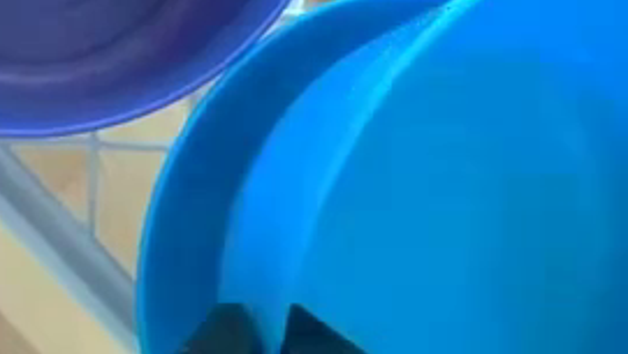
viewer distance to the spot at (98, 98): 6.0 inches
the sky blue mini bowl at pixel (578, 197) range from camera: 6.7 inches
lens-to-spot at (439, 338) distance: 6.2 inches
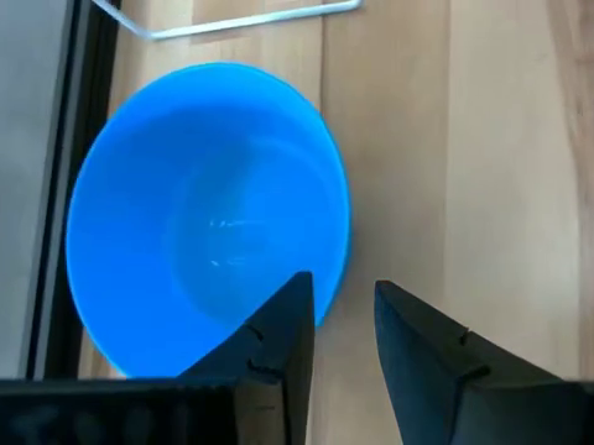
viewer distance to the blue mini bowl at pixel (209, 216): 7.6 inches
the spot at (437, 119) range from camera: 6.2 inches
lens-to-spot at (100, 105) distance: 9.0 inches
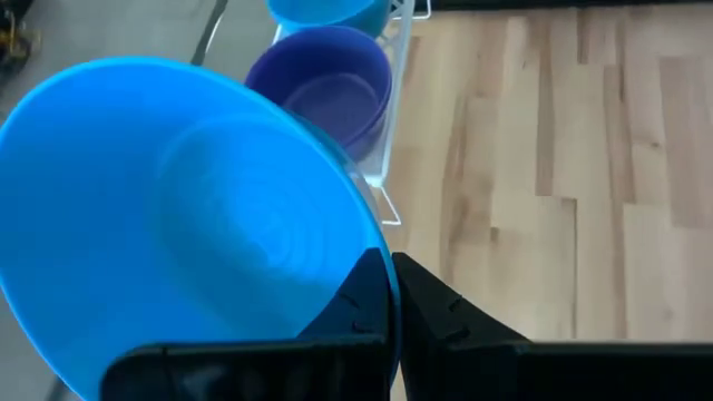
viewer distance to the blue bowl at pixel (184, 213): 5.6 inches
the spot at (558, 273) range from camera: 14.6 inches
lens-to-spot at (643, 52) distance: 17.1 inches
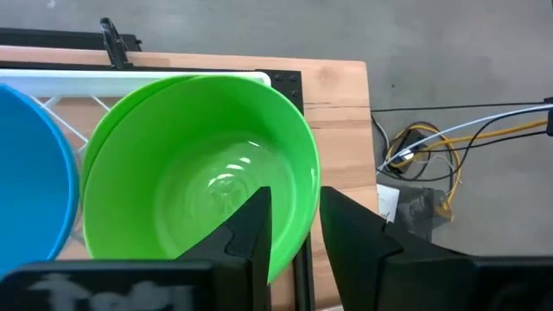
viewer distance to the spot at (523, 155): 65.0 inches
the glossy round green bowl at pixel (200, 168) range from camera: 6.9 inches
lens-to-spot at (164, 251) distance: 6.0 inches
